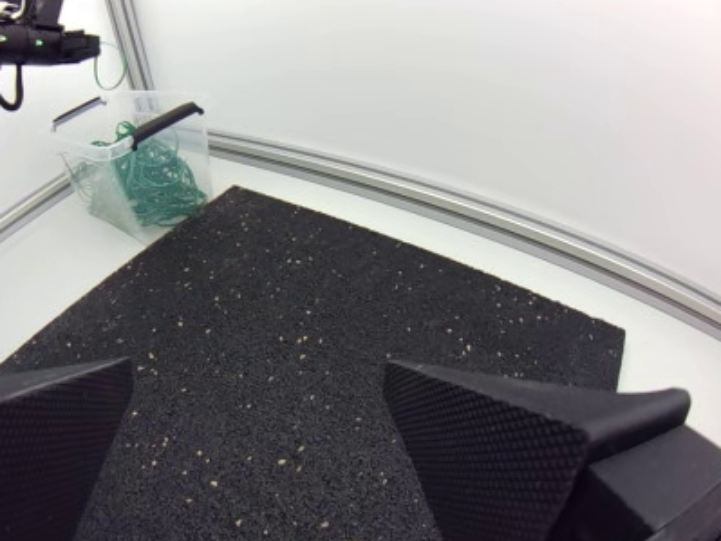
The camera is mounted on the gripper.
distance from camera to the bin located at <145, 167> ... 47.3cm.
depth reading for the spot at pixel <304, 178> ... 66.0cm.
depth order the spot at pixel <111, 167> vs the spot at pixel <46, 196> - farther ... The spot at pixel <46, 196>.
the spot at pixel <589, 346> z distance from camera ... 39.5cm.
